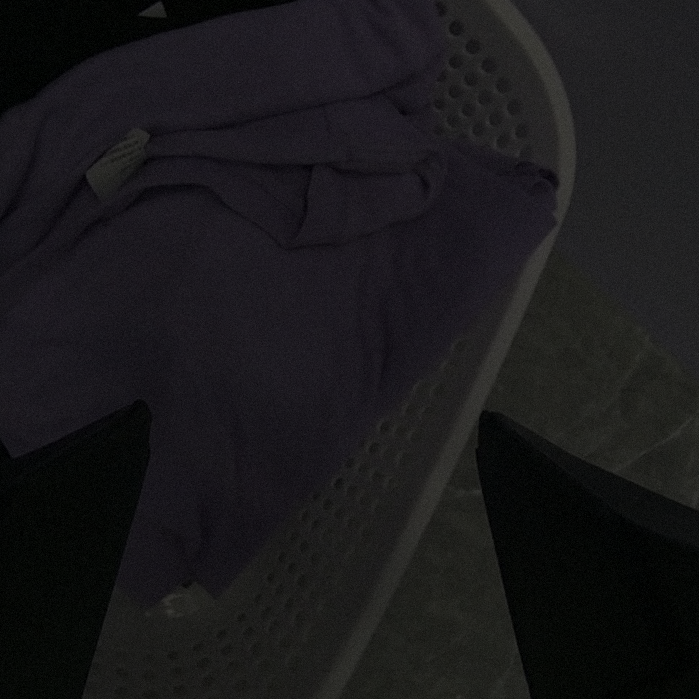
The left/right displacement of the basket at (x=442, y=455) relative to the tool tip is 0.050 m to the right.
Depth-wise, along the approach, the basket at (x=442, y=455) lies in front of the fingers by 0.037 m.
